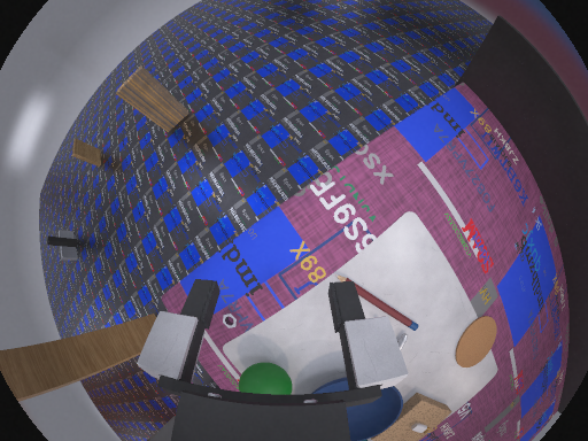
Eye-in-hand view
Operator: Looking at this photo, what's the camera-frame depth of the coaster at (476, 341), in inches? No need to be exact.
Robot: Approximately 7 in
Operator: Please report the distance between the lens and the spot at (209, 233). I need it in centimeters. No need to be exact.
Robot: Approximately 111 cm
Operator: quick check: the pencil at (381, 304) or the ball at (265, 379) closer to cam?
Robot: The ball
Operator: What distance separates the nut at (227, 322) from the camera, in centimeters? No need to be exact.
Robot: Approximately 24 cm
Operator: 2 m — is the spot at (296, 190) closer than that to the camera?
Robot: Yes
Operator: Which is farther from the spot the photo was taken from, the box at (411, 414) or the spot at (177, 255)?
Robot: The spot at (177, 255)
